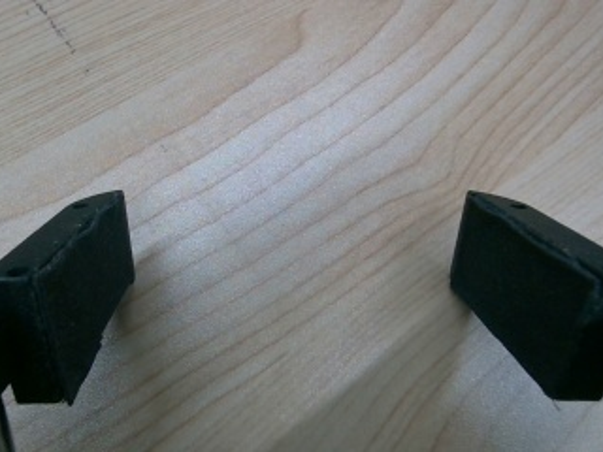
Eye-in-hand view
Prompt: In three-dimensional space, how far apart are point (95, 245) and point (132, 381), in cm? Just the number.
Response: 3.5

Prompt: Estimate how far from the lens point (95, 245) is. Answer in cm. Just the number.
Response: 7.6

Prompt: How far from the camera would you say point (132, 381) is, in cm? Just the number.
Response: 9.0

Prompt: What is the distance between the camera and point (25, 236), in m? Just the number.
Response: 0.100

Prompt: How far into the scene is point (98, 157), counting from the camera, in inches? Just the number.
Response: 4.4

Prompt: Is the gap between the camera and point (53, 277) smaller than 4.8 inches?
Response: yes

